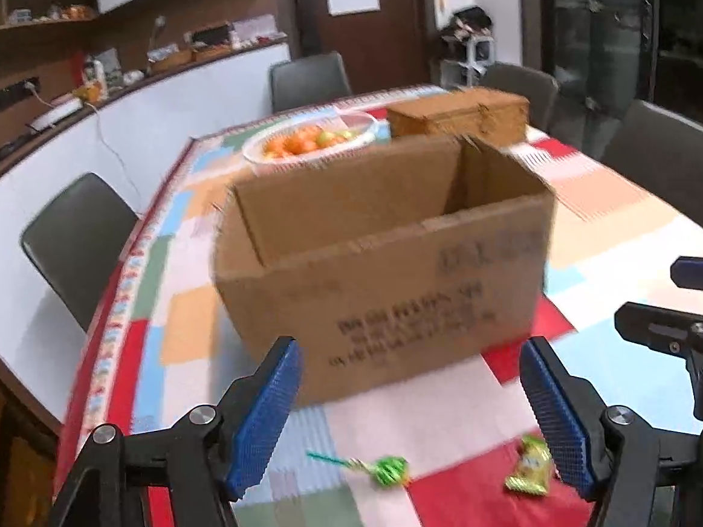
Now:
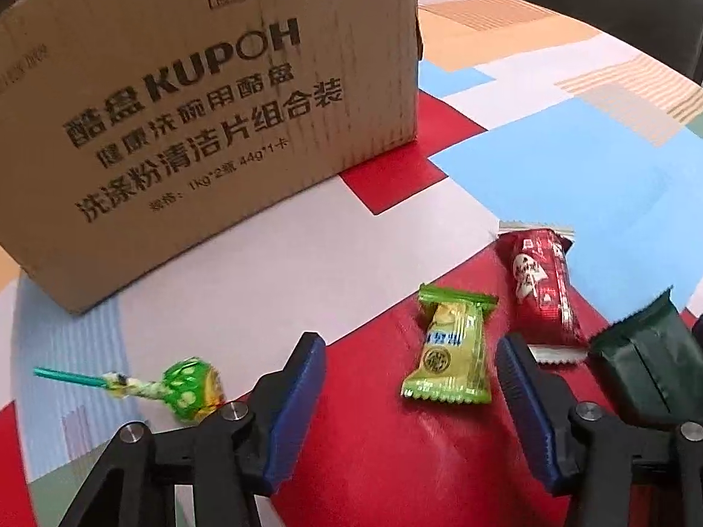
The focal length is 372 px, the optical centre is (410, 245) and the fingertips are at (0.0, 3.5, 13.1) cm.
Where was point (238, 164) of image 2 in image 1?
[428, 347]
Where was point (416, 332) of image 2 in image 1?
[516, 455]
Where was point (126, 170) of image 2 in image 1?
[365, 347]
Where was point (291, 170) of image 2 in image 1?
[455, 350]
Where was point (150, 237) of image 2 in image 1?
[361, 378]
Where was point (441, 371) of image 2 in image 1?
[526, 477]
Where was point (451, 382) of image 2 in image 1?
[531, 484]
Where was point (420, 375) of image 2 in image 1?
[515, 477]
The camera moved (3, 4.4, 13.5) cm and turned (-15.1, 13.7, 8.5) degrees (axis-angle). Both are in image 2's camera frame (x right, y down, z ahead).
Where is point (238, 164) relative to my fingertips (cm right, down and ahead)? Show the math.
Match in image 1: (428, 347)
Lens distortion: too large to triangulate
Depth by eye ≈ 15.5 cm
Right of the camera ≈ -7.9 cm
Down from the camera ≈ -3.7 cm
Offset = (right, down, depth) - fingertips = (-7.9, -3.7, 15.5) - (0.0, 3.5, 13.1) = (-7.9, -7.2, 2.4) cm
Would the fingertips close on that exact spot? no
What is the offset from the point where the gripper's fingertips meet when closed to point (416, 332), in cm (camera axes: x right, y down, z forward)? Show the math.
Match in image 1: (516, 455)
Lens distortion: too large to triangulate
Depth by eye ≈ 14.4 cm
Right of the camera = (x - centre x) * depth / focal length = (416 - 410) * 14.4 / 372 = 0.2 cm
Down from the camera = (y - centre y) * depth / focal length = (332 - 245) * 14.4 / 372 = 3.4 cm
Offset = (right, down, depth) - fingertips = (0.2, 3.4, 14.4) - (0.0, 3.5, 13.1) = (0.2, -0.1, 1.3) cm
Would the fingertips close on that exact spot? maybe
